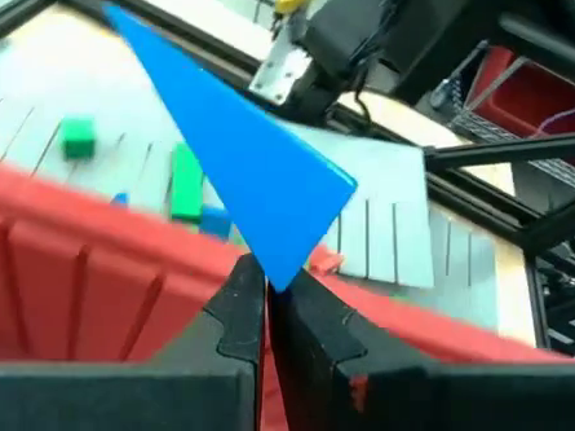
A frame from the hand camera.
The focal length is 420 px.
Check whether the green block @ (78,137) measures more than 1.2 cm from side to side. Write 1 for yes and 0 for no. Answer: 1
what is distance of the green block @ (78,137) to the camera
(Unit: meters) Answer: 0.402 m.
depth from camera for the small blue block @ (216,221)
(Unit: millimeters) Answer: 413 mm.
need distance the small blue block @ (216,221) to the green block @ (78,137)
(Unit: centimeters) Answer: 15.6 cm.
